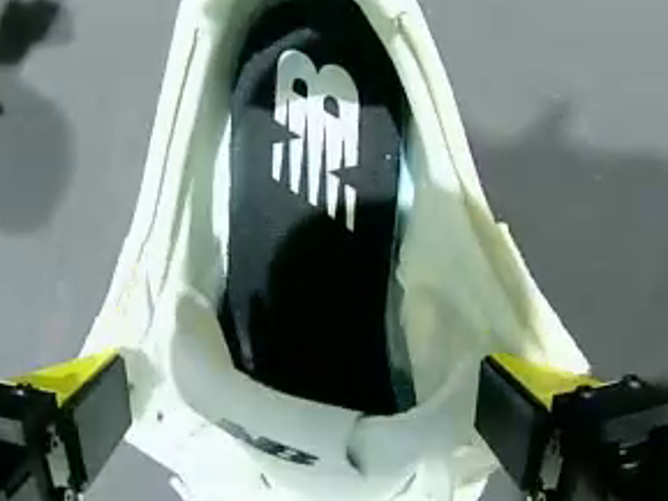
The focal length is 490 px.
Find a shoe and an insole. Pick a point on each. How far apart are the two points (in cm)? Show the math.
Shoe: pixel (320, 280), depth ≈ 16.5 cm
Insole: pixel (320, 95), depth ≈ 16.4 cm
Gap in the image plane ≈ 6.3 cm
Depth gap = 16.5 − 16.4 = 0.1 cm
Total distance = √(gap in the image plane² + depth gap²) = √(6.3² + 0.1²) = 6.3 cm
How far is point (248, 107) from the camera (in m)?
0.169
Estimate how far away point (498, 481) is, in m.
0.201
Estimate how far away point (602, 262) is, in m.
0.202
